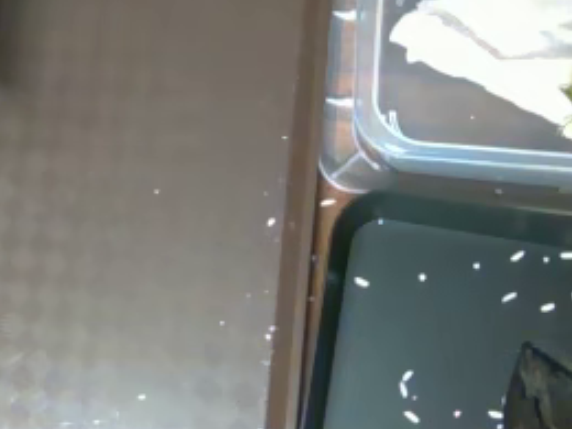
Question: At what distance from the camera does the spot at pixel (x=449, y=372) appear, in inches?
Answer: 13.9 inches

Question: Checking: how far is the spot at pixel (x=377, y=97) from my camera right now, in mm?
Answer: 276 millimetres

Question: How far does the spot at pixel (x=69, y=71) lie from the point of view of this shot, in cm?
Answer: 37.6 centimetres

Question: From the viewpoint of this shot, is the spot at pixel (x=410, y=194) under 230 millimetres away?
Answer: No

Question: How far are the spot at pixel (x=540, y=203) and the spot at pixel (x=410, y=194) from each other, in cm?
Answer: 5.6 centimetres

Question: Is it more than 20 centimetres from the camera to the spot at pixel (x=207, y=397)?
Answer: Yes

